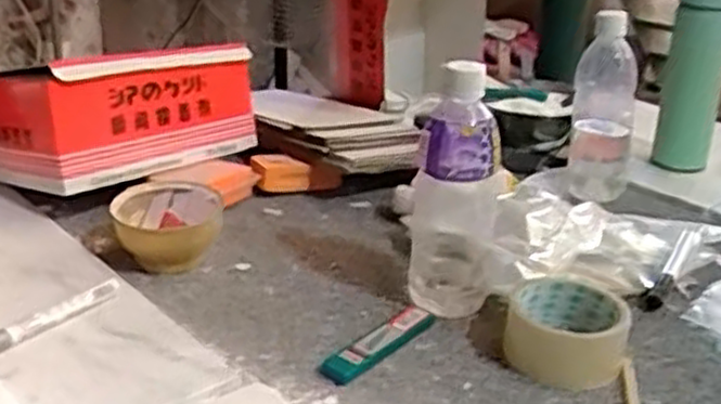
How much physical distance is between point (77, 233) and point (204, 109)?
20.2 cm

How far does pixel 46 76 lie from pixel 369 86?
0.43m

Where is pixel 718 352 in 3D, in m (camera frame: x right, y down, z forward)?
(0.277, 0.116, 0.653)

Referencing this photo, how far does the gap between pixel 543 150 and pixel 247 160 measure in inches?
14.00

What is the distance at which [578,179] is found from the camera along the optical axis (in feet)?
3.01

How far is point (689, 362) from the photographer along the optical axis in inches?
25.13

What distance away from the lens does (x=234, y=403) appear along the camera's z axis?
57.0cm

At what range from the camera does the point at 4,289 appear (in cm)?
68.7

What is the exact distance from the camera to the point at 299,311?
69.1cm

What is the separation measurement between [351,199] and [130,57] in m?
0.27

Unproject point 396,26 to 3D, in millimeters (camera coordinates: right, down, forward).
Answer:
(58, -286, 1359)

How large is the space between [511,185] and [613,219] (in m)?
0.11

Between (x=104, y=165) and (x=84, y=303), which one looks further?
(x=104, y=165)

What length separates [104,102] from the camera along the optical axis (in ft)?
2.69

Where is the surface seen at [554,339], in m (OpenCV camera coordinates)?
(0.140, 0.099, 0.606)

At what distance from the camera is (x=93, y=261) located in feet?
2.46

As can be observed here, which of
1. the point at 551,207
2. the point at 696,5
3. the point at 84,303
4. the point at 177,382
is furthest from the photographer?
the point at 696,5

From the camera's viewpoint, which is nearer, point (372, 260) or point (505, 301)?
point (505, 301)

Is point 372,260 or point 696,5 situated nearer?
point 372,260

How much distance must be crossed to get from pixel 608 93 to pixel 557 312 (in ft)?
1.20

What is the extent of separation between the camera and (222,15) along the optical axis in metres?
2.67

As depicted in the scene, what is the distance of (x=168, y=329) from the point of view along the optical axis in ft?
2.10

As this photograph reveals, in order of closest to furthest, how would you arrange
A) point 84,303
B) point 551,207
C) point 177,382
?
1. point 177,382
2. point 84,303
3. point 551,207
